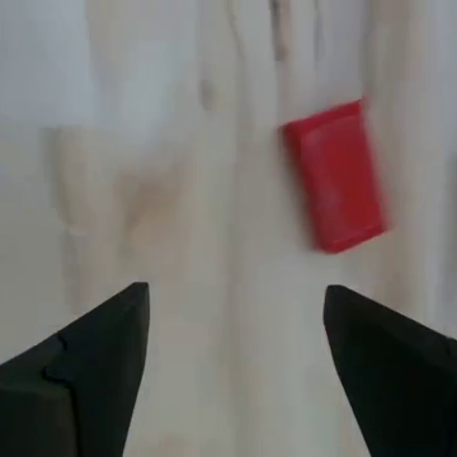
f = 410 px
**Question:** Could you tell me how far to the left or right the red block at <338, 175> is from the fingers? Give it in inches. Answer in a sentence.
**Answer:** I need to move sideways to line up with the red block at <338, 175>, and the move is 2.0 in to the right.

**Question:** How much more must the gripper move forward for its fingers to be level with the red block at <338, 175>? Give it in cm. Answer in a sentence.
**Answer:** Moving straight along its axis, the tool tip reaches the level of the red block at <338, 175> after 8.1 cm.

